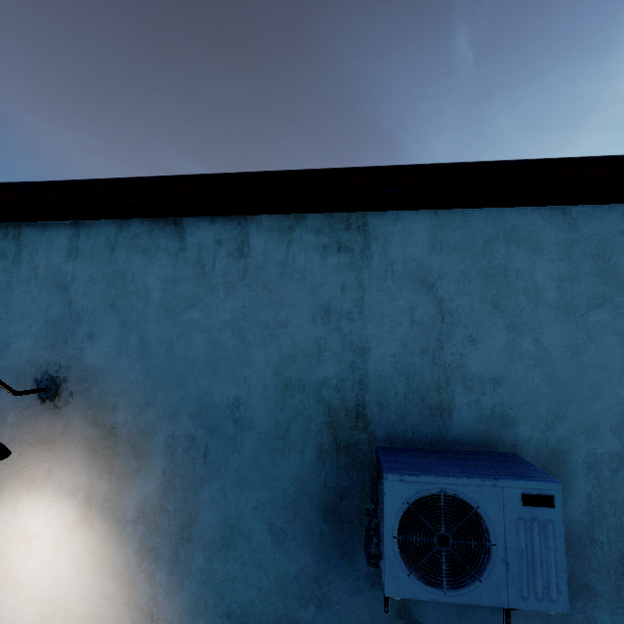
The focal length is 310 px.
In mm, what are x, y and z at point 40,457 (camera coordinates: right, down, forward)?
(-1821, 977, 2092)

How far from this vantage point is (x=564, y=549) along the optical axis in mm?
1359

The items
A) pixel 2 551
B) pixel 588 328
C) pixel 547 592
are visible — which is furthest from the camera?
pixel 2 551

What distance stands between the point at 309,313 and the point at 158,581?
1.90 metres

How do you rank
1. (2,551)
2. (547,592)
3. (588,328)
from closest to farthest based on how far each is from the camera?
(547,592) → (588,328) → (2,551)

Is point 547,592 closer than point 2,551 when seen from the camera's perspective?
Yes

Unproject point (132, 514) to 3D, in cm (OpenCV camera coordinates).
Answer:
(-115, 129, 199)

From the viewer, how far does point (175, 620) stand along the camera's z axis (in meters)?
1.90

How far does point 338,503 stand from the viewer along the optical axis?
6.14 feet

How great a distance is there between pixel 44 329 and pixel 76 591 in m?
1.71

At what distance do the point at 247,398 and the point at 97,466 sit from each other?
1093 millimetres

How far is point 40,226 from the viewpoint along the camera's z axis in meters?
2.27

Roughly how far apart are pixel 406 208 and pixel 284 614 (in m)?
2.56

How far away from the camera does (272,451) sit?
1.94 m

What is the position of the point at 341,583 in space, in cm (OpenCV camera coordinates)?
(17, 159, 182)

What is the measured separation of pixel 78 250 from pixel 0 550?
205 cm

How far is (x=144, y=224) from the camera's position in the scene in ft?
7.18

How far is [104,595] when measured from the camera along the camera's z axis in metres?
1.96

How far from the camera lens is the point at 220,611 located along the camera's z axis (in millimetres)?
1875

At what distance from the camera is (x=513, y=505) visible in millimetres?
1396

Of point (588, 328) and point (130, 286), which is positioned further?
point (130, 286)

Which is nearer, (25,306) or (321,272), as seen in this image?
(321,272)

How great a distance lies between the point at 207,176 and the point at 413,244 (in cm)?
143
